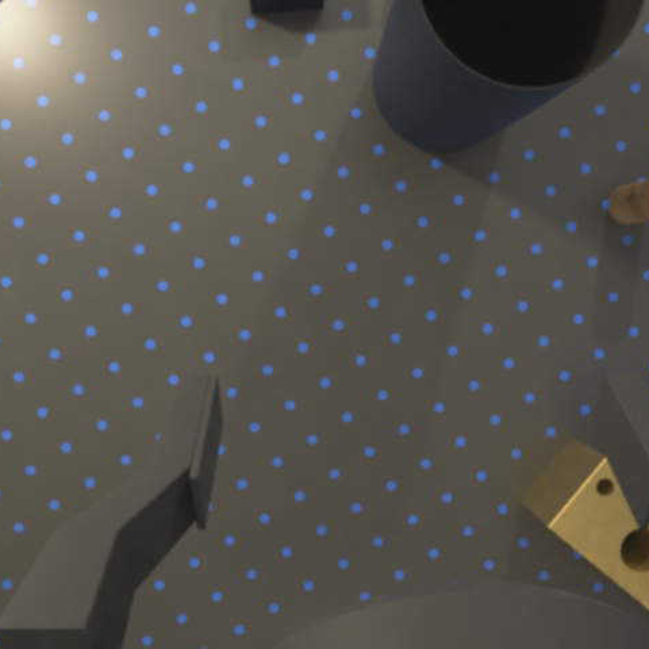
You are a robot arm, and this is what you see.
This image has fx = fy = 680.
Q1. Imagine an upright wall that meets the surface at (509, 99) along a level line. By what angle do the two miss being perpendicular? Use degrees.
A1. approx. 90°

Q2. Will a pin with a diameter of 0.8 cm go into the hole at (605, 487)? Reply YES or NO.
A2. YES

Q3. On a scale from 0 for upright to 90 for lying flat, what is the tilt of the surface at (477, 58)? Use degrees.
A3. approx. 90°

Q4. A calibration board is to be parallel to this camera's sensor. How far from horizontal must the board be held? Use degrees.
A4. approx. 5°

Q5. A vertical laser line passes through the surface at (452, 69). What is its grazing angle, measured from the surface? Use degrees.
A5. approx. 0°

